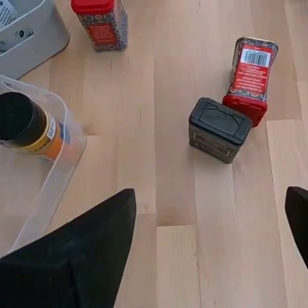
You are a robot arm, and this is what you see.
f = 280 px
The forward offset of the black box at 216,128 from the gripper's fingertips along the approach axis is 6 in.
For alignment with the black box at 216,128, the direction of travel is right.
